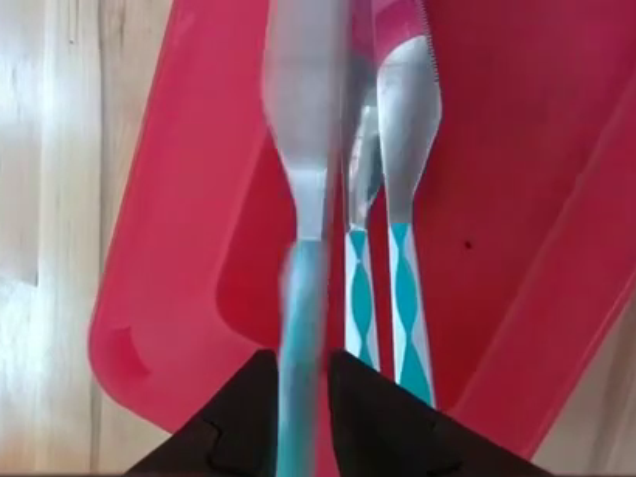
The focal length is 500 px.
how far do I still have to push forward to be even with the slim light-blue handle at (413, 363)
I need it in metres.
0.021 metres
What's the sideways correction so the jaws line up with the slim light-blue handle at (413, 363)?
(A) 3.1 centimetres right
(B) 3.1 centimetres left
A
